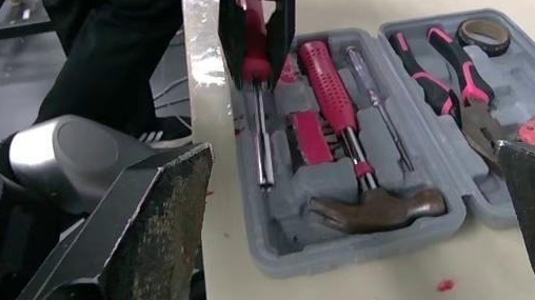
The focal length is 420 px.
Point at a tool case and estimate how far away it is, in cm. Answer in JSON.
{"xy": [533, 83], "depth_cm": 30.7}
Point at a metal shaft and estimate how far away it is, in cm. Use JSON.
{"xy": [358, 62], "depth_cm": 32.5}
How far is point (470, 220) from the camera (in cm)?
23.9
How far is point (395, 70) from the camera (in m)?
0.312
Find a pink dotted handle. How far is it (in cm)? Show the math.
Location: (337, 108)
Endpoints: (315, 93), (341, 82)
Span in the image = √((341 − 315)² + (93 − 82)²) = 28 px
True span ≈ 2.0 cm
Distance from the camera = focal length × true span ÷ span in the image = 420 × 2.0 ÷ 28 = 30.0 cm
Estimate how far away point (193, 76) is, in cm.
34.7
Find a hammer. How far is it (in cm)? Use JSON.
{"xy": [379, 212], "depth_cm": 22.6}
